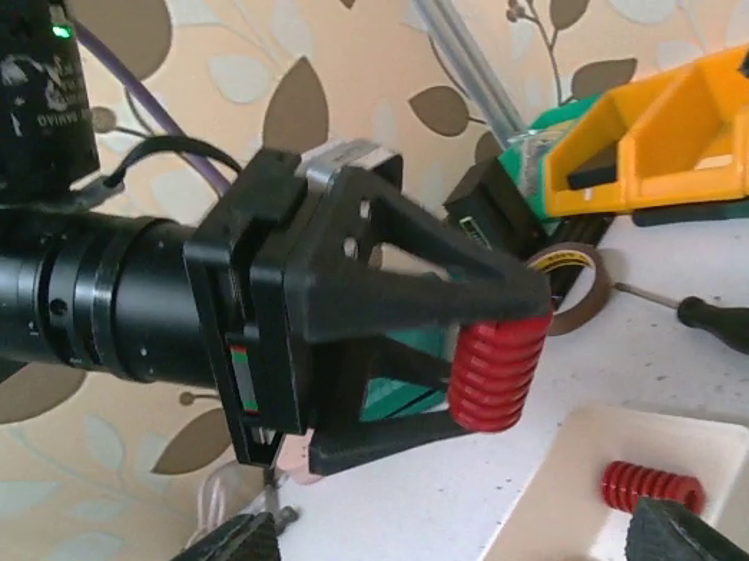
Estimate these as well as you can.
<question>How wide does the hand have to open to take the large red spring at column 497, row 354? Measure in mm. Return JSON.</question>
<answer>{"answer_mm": 28}</answer>
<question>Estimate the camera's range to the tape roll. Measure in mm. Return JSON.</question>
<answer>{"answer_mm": 558}</answer>
